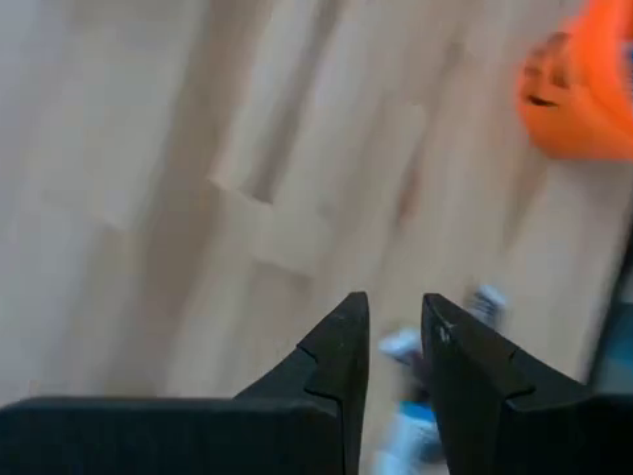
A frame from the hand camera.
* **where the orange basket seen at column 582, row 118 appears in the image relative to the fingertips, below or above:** above
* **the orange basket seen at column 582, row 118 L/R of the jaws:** right
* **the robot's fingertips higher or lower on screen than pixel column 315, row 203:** lower
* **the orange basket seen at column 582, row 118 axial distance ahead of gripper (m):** 0.202
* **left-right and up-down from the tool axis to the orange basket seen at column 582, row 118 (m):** 0.139 to the right, 0.036 up
